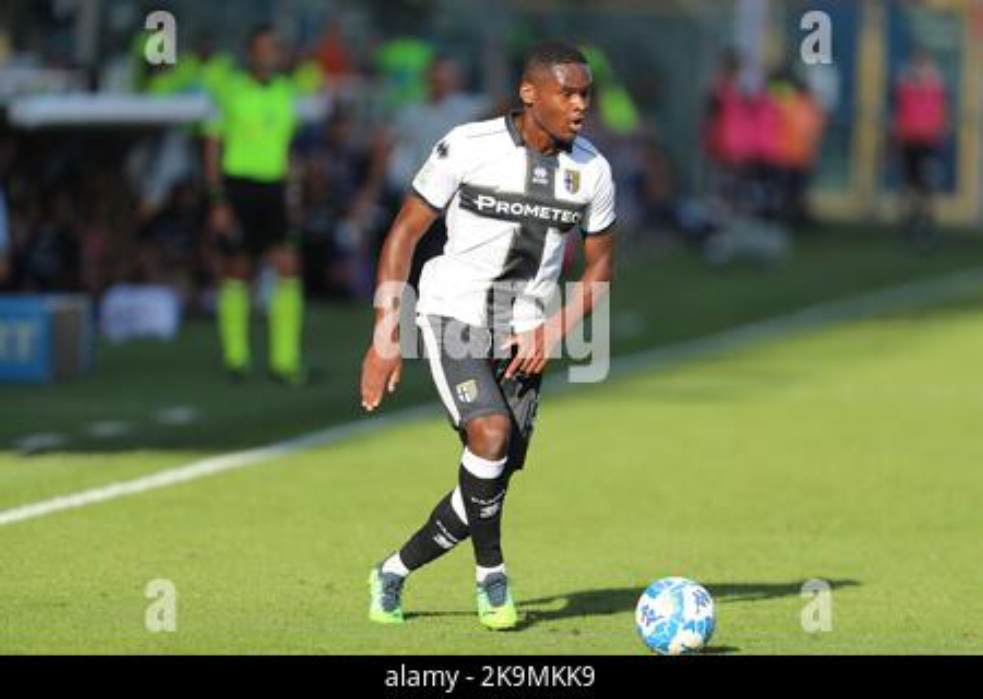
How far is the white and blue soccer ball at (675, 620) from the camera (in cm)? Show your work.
Endpoints: (634, 615), (716, 615)
Real span ≈ 28.1 cm
Span in the image = 716 − 634 = 82 px
Focal length ≈ 2990 px
Depth = focal length × real span / span in the image = 2990 × 28.1 / 82 = 1024.6 cm
